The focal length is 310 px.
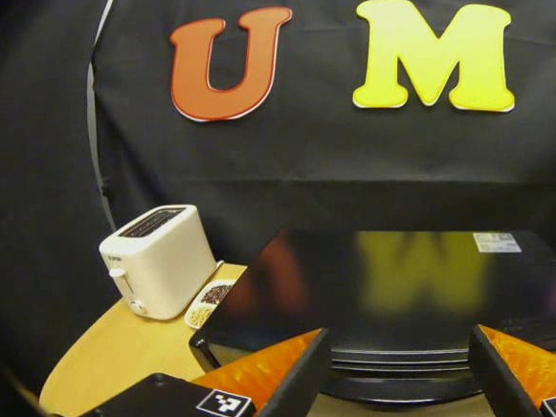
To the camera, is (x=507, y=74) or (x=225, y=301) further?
(x=507, y=74)

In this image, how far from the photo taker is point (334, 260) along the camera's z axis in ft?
0.888

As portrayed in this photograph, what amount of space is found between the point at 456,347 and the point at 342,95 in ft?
1.810

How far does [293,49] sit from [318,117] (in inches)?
7.03

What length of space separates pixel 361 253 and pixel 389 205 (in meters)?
0.341

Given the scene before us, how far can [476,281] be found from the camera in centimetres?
19.3

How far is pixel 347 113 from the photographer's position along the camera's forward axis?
1.870 feet

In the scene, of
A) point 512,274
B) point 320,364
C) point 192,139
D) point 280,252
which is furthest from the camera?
point 192,139

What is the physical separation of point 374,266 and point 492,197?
0.425m

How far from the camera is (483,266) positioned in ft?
0.686

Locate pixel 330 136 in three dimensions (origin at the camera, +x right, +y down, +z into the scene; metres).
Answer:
(0.099, -0.163, 0.591)

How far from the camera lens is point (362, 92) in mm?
552

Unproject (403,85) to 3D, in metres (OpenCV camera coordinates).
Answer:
(0.229, -0.282, 0.527)

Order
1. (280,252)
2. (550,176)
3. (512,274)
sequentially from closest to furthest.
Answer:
(512,274) < (280,252) < (550,176)

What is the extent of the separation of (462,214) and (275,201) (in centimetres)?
39.3

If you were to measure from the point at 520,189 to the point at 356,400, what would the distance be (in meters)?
0.577

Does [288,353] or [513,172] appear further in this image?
[513,172]

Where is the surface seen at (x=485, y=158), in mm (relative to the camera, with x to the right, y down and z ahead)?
(397, -116, 487)

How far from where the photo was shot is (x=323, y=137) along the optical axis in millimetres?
595

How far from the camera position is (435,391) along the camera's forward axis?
12.5 cm

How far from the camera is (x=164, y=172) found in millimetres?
712

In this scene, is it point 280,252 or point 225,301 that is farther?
point 280,252

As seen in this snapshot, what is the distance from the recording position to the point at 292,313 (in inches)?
8.25
